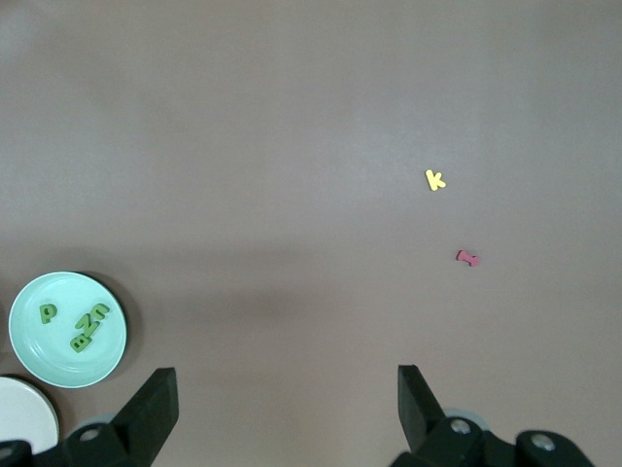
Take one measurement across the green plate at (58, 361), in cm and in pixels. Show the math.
True size ≈ 19.6 cm
Opposite edges: (68, 271), (68, 388)
Size in pixels = 388 - 271 = 117 px
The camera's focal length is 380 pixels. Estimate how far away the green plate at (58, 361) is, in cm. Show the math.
Distance = focal length * true size / size in pixels = 380 * 19.6 / 117 = 63.7 cm
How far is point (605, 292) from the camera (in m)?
0.597
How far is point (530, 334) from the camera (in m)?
0.610
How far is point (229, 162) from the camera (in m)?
0.604
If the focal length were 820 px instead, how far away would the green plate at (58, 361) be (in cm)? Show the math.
Distance = focal length * true size / size in pixels = 820 * 19.6 / 117 = 137.4 cm
